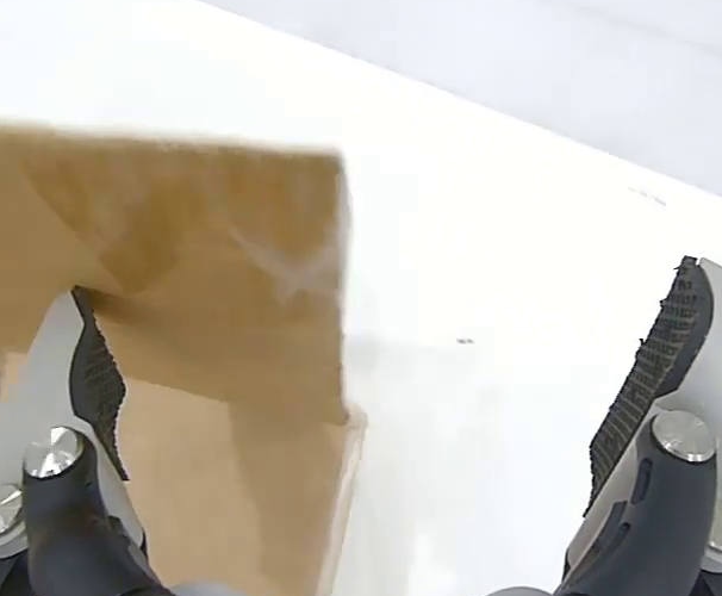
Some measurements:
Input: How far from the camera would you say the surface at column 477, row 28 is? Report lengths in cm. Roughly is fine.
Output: 106cm
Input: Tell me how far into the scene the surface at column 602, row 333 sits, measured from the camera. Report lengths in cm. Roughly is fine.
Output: 34cm
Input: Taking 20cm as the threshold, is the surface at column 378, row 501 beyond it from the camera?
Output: yes
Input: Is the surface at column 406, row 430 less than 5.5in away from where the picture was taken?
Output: no
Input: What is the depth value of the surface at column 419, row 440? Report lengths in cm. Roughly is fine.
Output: 33cm
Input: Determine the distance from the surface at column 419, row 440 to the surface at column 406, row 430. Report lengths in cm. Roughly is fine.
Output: 1cm
